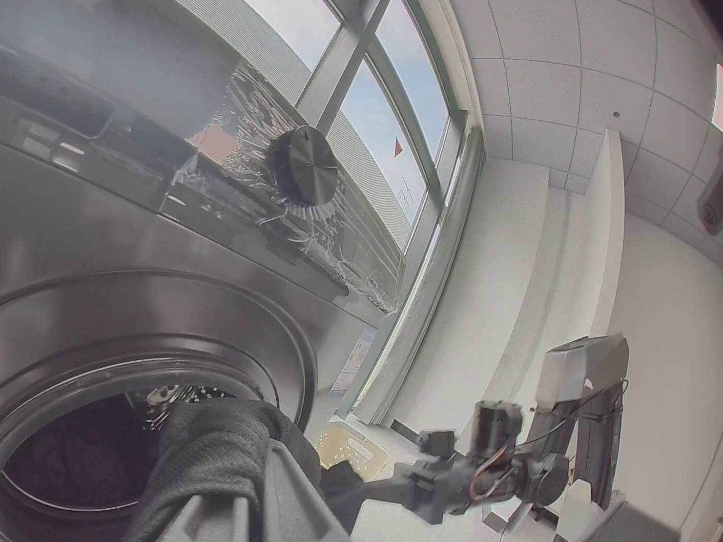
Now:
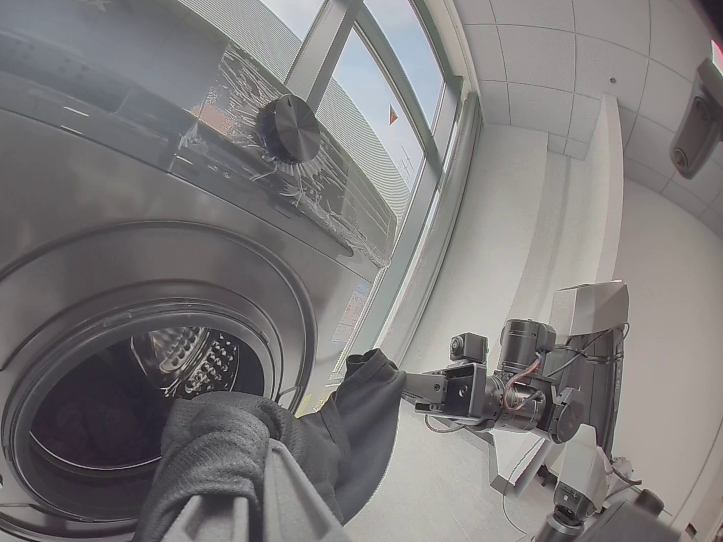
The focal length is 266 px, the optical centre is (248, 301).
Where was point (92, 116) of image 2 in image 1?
[67, 140]
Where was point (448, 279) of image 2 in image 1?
[446, 313]
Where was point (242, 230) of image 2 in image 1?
[242, 280]
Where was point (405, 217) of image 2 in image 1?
[405, 251]
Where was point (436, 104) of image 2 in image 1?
[440, 138]
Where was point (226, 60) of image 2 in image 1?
[236, 80]
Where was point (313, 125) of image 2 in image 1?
[331, 163]
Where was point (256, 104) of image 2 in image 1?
[268, 134]
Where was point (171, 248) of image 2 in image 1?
[158, 301]
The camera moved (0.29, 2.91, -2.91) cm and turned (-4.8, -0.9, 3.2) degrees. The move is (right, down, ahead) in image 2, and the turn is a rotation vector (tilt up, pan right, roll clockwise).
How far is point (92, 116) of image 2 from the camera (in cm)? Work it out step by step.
In image 1: (67, 140)
Lens distortion: too large to triangulate
Depth by eye: about 12.3 cm
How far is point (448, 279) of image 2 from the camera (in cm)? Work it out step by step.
In image 1: (446, 313)
Lens distortion: too large to triangulate
Depth by eye: about 193.0 cm
